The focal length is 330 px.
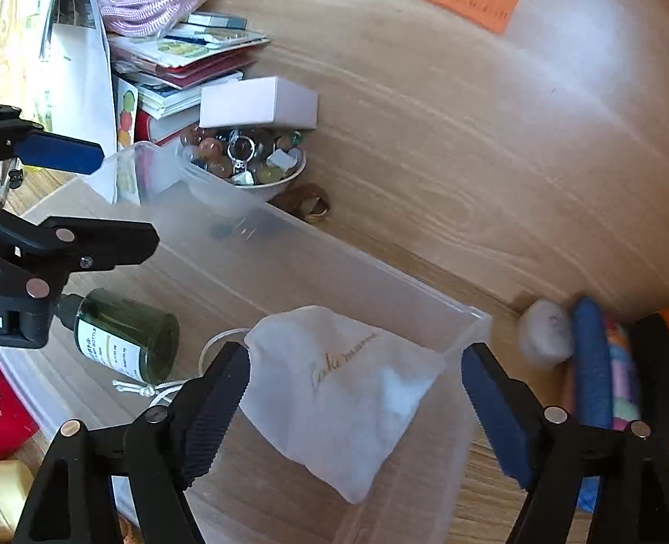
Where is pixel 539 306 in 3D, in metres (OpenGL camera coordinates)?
(0.193, -0.034, -0.265)

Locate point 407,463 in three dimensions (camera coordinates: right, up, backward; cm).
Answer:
(4.3, -11.9, -17.4)

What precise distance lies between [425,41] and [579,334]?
279 mm

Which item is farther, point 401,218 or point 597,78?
point 401,218

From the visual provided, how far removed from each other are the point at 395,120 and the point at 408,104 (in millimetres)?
18

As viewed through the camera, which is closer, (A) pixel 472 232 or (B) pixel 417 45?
(B) pixel 417 45

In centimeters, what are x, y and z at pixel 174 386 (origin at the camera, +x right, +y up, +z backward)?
(-9.4, -6.6, -16.6)

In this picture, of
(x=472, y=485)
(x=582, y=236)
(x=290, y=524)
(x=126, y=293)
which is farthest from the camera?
(x=582, y=236)

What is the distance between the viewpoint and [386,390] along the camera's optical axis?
0.463 ft

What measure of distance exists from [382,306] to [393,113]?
0.158 metres

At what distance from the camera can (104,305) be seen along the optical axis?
5.72 inches

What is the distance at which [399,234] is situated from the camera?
0.304 metres

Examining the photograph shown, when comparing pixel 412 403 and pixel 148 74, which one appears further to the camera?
pixel 148 74

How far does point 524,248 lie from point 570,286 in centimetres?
6.7

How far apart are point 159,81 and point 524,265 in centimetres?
35.2

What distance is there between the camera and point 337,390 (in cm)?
13.7

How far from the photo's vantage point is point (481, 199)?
252mm

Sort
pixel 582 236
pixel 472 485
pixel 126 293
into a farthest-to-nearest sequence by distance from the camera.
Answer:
pixel 582 236 → pixel 126 293 → pixel 472 485

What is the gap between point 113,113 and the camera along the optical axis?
189 millimetres

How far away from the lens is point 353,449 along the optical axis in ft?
0.403

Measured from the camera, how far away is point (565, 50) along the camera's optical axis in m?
0.149

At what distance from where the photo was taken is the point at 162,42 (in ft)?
0.579

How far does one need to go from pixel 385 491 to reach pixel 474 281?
214 millimetres
